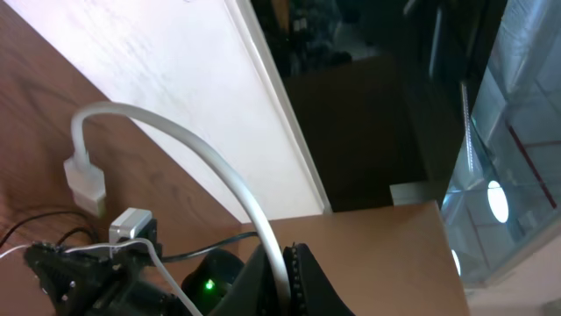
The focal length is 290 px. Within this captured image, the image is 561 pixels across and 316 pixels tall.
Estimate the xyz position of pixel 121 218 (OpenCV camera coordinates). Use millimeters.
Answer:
(-162, 60, 283)

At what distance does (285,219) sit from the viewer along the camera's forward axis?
1.16 m

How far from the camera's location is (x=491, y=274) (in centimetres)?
200.4

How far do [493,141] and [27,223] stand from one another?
3506 mm

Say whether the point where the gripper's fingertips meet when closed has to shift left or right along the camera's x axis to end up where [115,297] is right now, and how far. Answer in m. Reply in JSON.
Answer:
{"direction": "left", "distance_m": 0.170}

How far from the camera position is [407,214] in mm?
1003

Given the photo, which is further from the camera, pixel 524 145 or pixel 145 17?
pixel 524 145

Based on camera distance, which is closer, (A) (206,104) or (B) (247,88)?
(B) (247,88)

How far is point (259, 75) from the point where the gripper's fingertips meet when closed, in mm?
527

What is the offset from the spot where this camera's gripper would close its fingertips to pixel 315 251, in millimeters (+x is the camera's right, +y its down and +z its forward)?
(120, 307, 949)

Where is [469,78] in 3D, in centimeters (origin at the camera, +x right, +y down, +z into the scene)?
(42.0, -17.9, 63.5)

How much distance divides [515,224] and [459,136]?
112.86 inches

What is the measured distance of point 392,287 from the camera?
901 mm

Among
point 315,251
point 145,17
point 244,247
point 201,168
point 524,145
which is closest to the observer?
point 145,17

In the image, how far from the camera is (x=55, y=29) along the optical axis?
0.51 m

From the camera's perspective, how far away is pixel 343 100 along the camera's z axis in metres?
0.70

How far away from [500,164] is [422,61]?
2.97 m

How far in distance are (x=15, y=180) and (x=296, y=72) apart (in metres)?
0.54

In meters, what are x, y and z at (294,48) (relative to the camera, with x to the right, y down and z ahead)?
(0.025, -0.225, 0.585)

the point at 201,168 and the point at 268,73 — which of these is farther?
the point at 201,168

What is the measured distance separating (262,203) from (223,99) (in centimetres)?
51.6

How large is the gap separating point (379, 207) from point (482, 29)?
667mm

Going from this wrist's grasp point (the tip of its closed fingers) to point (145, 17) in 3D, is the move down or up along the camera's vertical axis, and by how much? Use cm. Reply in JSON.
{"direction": "up", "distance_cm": 27.5}

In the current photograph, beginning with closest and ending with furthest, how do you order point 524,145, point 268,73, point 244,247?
point 268,73 < point 244,247 < point 524,145

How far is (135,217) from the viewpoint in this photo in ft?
0.94

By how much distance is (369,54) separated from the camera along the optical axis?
59.5cm

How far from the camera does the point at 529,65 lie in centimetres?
200.8
